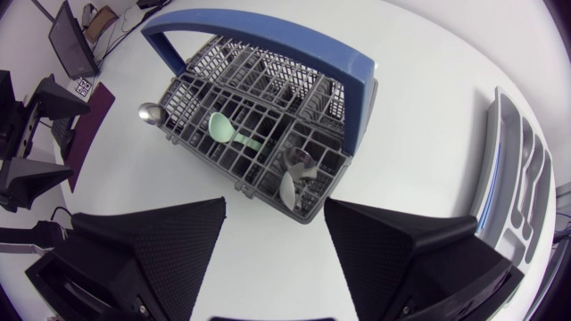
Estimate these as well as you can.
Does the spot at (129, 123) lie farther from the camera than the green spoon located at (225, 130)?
Yep
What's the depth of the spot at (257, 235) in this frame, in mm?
Its depth is about 262 mm.
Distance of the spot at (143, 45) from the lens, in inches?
Depth: 19.8 in.
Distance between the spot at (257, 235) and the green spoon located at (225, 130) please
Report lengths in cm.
approx 16.2 cm
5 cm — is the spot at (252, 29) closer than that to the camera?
Nope
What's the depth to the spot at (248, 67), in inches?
Its depth is about 8.4 in.
